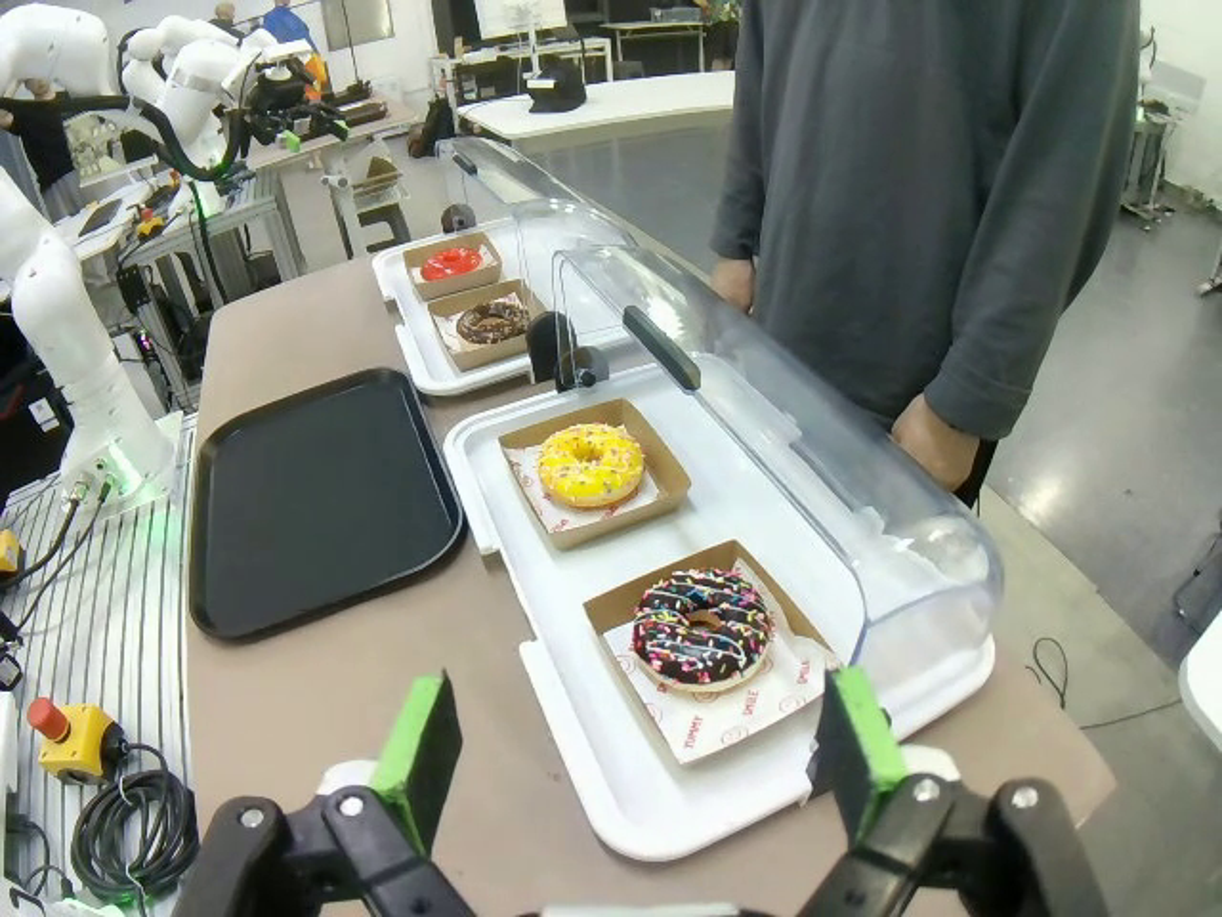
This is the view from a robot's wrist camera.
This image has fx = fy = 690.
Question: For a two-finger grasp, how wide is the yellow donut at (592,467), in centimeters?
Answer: 8.9

